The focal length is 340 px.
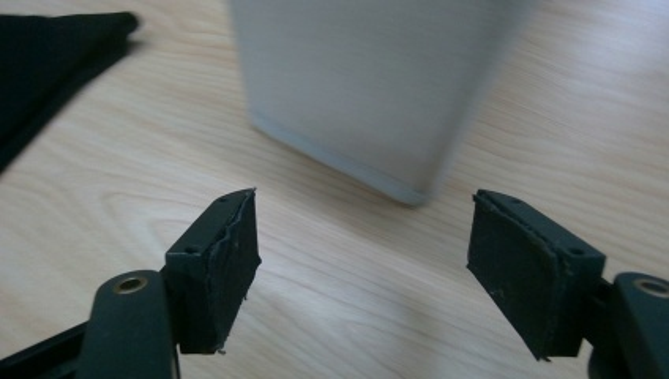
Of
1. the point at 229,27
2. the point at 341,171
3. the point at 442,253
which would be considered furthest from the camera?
the point at 229,27

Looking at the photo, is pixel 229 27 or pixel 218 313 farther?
pixel 229 27

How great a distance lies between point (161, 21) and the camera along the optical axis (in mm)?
227

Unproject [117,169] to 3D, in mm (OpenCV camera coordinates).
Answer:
(-101, -9, 159)

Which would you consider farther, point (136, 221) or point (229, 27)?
point (229, 27)

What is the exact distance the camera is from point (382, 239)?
0.466 ft

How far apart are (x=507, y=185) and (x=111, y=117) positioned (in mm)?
201

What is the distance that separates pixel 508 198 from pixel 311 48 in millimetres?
82

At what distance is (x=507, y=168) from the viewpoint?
0.165 metres

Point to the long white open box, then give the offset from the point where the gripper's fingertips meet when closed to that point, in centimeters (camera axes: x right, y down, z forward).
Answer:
(371, 87), offset (0.5, -4.2, 0.9)

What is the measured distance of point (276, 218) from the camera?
0.480 ft

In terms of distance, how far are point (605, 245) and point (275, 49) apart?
0.516ft

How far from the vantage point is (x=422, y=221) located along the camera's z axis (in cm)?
14.7

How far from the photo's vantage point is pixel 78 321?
121 millimetres

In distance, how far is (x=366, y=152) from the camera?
0.146 meters

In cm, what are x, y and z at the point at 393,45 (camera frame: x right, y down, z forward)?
(1.9, -4.5, 10.6)

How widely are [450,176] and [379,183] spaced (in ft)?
0.116

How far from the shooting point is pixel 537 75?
0.674ft
